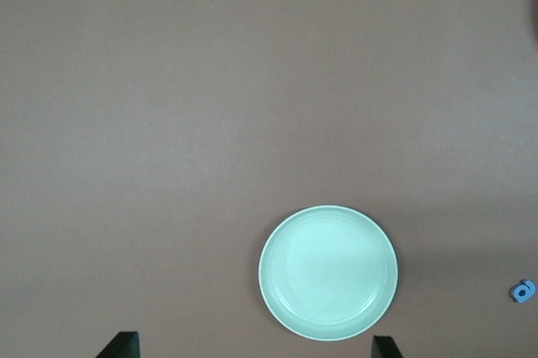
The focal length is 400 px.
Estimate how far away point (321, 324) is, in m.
0.59
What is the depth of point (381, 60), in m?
0.57
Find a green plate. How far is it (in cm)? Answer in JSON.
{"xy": [329, 274], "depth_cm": 58.8}
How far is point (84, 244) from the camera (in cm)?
59.8
